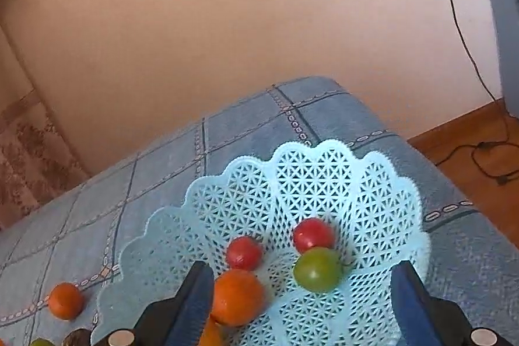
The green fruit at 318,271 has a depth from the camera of 20.7cm.
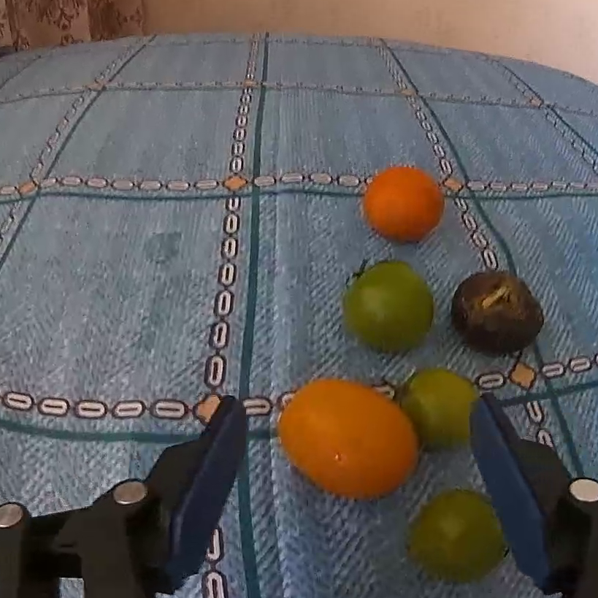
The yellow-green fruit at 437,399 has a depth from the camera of 14.4cm.
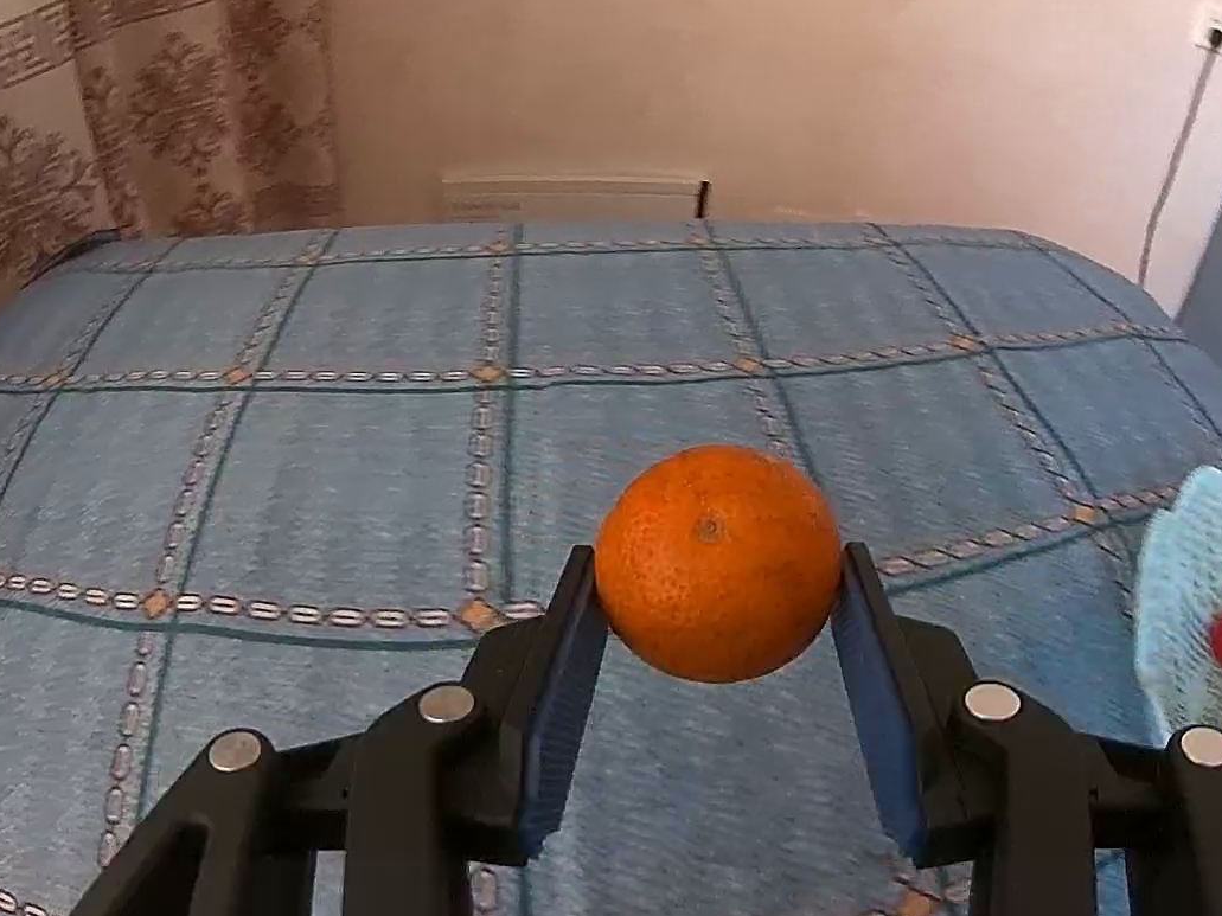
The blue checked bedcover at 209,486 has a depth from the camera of 24.6cm.
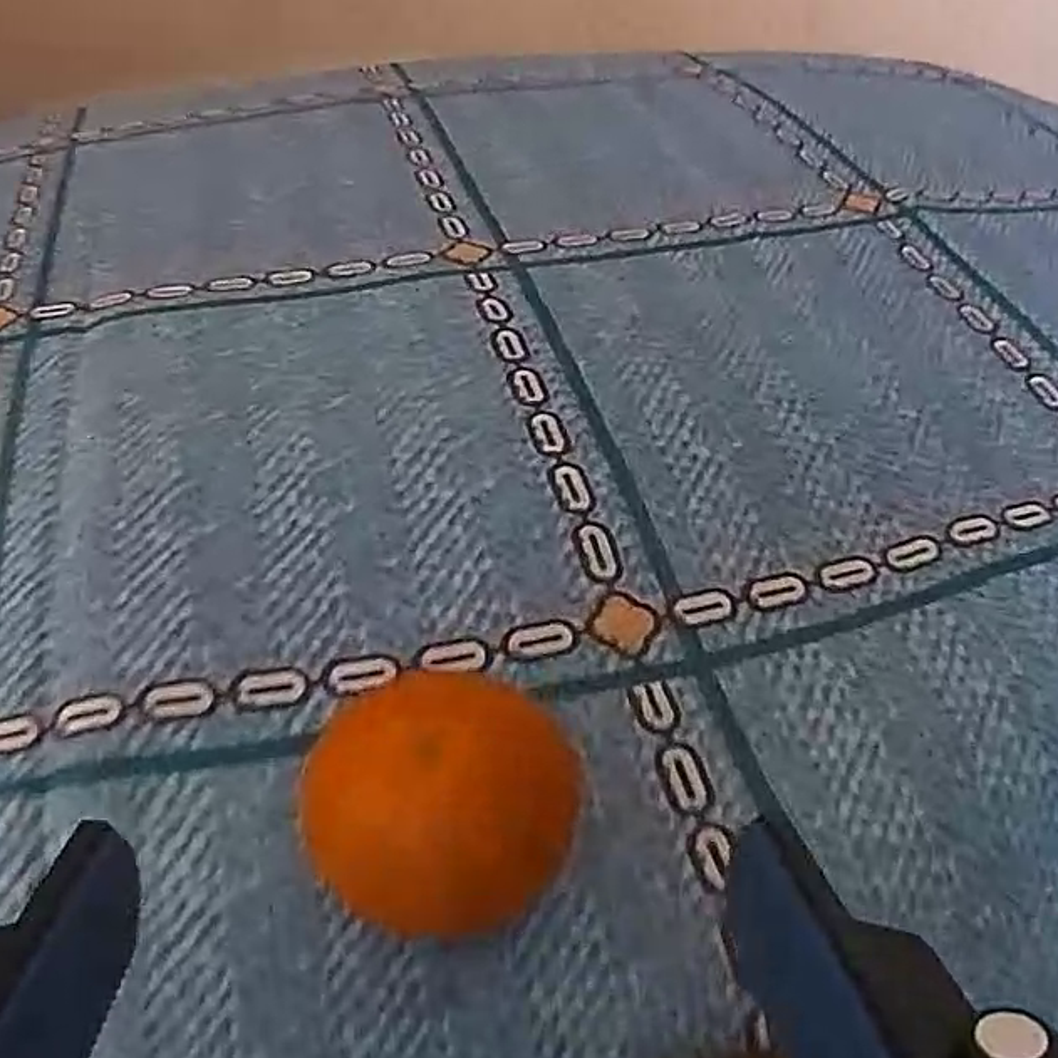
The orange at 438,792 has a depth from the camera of 13.1cm.
